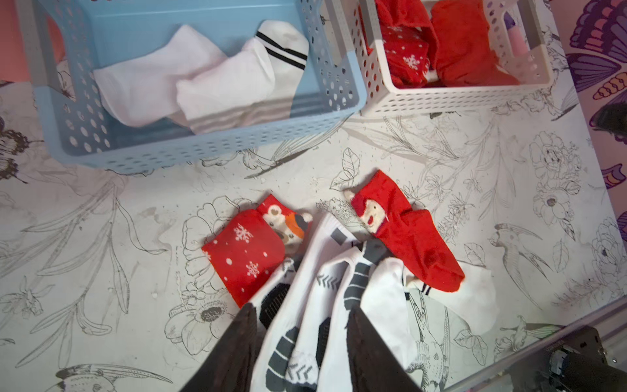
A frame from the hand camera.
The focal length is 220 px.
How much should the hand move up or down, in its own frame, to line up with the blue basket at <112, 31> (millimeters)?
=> 131 millimeters up
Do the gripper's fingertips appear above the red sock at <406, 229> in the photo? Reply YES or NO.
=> NO
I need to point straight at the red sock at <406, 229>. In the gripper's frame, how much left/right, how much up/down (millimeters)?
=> 152 millimeters right, 103 millimeters down
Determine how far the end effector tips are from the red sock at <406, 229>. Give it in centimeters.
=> about 27.3 centimeters
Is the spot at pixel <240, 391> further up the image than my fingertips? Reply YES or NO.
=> NO
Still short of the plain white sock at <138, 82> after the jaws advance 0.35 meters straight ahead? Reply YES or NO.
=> NO
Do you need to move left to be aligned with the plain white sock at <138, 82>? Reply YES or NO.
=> YES
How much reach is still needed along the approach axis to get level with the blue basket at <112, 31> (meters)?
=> about 0.261 meters
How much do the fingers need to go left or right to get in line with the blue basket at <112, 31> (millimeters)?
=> 233 millimeters left
